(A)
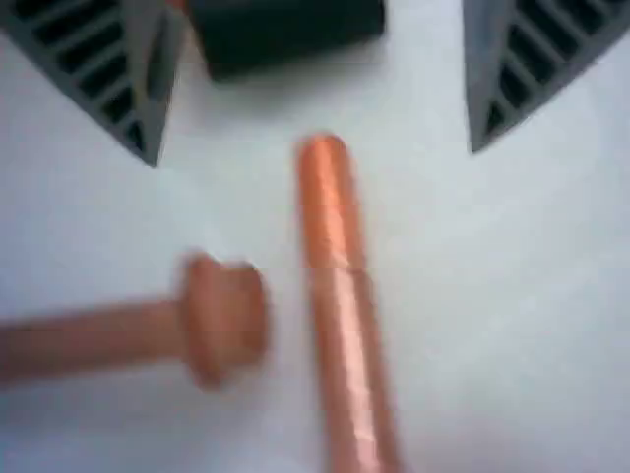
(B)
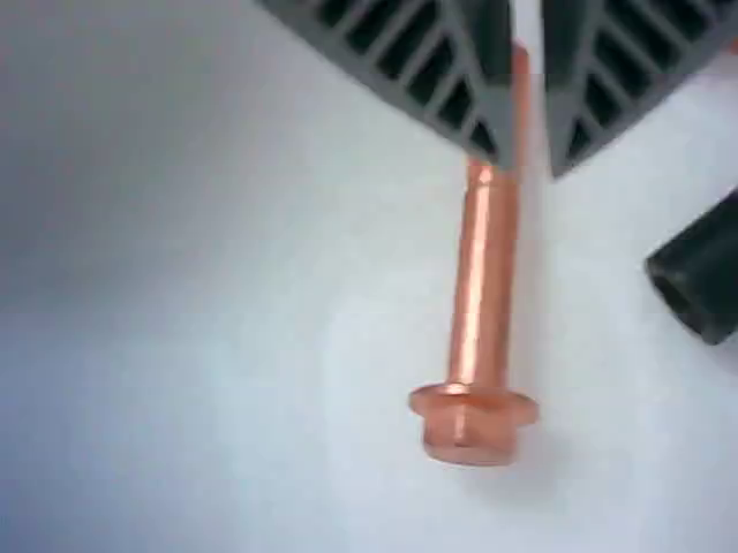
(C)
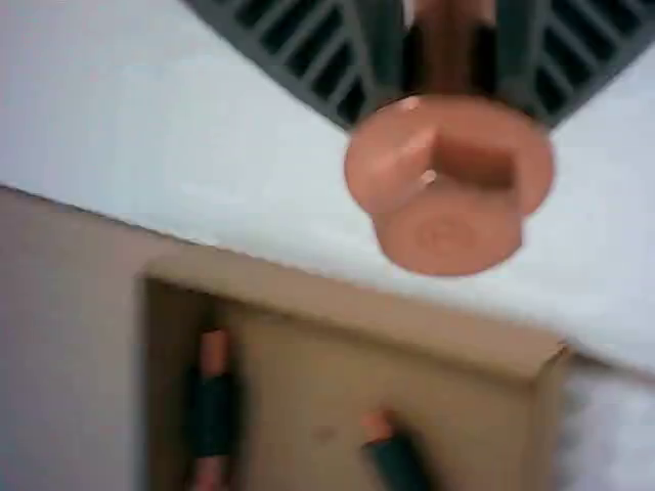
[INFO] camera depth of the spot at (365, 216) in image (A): 158 millimeters.
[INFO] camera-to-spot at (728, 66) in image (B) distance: 169 millimeters.
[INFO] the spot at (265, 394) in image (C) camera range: 303 millimeters.
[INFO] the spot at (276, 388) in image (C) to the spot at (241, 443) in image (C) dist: 40 millimeters.
